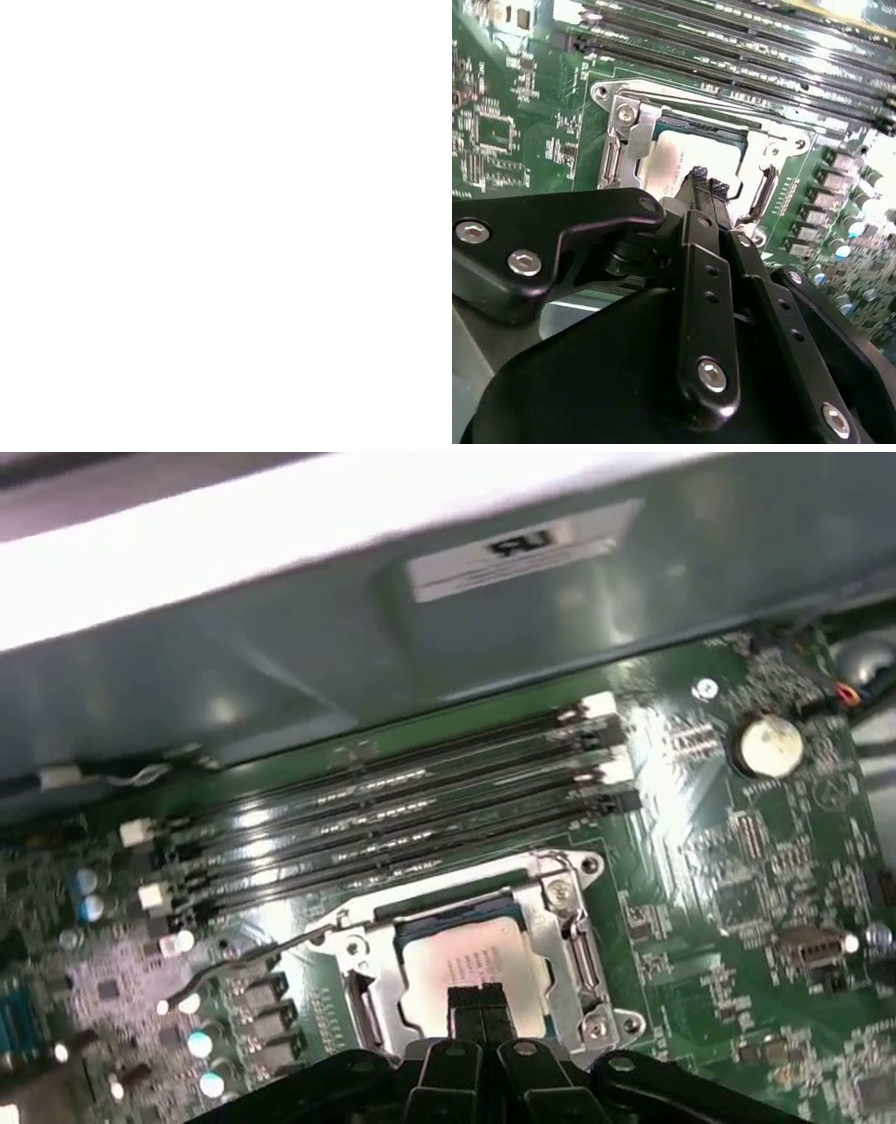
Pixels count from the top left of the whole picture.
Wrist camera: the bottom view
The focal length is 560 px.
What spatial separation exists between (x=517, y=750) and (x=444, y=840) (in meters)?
0.038

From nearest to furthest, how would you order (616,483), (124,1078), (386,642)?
1. (616,483)
2. (386,642)
3. (124,1078)

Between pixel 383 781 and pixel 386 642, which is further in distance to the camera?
pixel 383 781

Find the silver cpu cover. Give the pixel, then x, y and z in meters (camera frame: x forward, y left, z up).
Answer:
(562, 922), at (0.182, -0.038, -0.042)

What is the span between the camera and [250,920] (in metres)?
0.187

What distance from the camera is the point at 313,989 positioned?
18.7 centimetres

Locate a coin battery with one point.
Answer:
(768, 743)

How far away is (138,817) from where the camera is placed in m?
0.187

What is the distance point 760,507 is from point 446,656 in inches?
2.55

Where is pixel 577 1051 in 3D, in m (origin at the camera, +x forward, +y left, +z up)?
(0.180, -0.043, -0.084)

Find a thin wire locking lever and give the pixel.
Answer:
(252, 961)

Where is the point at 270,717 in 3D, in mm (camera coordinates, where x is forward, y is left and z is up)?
(142, 44, 20)

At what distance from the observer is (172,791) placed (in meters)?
0.186

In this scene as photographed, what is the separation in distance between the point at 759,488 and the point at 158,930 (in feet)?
0.596

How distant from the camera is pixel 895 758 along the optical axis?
199 millimetres

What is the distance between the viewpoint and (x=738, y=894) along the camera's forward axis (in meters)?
0.185

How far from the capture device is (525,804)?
0.601 feet

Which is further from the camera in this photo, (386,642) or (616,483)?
(386,642)

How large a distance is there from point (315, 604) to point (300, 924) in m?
0.135

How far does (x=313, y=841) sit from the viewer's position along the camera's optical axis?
18.5 cm
